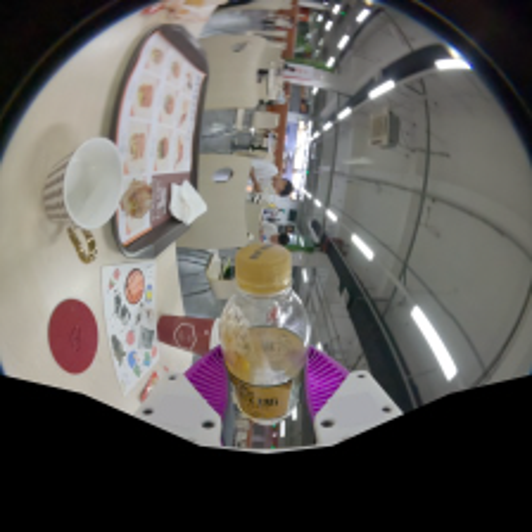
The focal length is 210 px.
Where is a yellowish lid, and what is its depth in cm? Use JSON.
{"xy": [260, 269], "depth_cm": 8.7}
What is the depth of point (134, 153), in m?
0.210
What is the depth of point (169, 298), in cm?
42.3
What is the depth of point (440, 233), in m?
2.248
